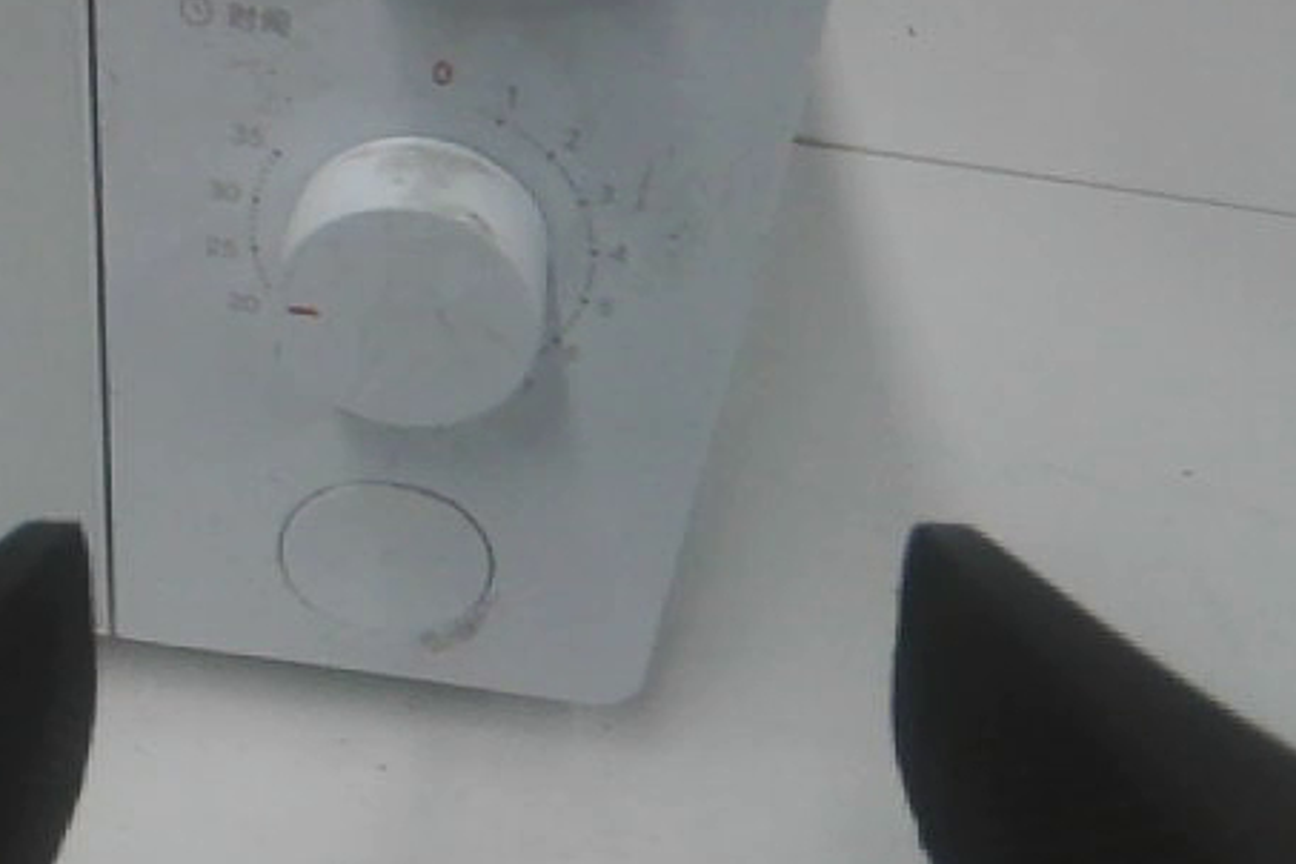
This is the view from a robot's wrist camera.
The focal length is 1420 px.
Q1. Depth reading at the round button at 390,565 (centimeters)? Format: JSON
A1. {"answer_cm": 23.9}

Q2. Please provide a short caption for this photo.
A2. A gripper faces a control panel with a numbered dial above a pale surface.

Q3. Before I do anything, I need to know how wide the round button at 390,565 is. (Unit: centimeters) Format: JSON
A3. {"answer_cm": 3.6}

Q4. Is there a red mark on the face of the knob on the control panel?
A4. Yes, there is a red mark on the face of the knob.

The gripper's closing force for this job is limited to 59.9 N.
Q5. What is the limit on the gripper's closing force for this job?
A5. The gripper's closing force is limited to 59.9 N.

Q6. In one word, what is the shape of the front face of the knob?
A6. Round

